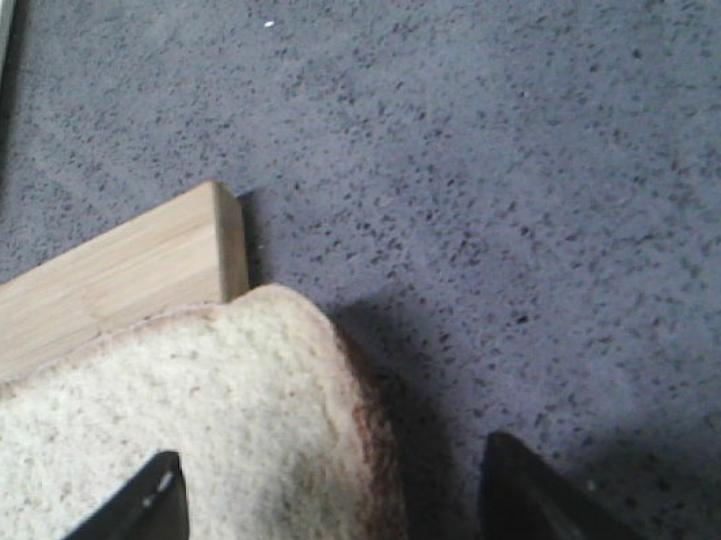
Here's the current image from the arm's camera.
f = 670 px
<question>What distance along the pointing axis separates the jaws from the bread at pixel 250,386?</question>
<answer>4.4 cm</answer>
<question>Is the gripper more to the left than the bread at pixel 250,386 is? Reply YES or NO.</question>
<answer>NO</answer>
